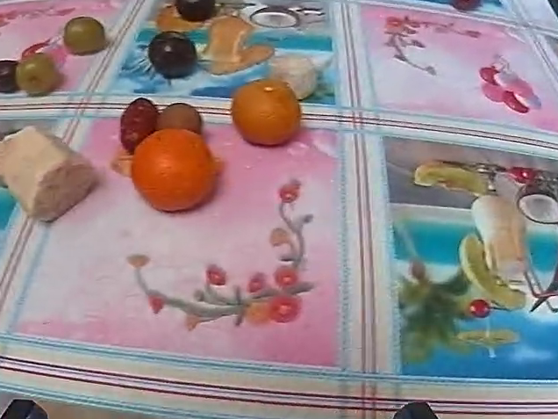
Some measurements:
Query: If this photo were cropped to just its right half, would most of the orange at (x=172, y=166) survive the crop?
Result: no
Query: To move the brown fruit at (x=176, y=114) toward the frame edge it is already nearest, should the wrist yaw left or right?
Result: right
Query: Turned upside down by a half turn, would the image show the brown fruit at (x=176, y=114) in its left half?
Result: no
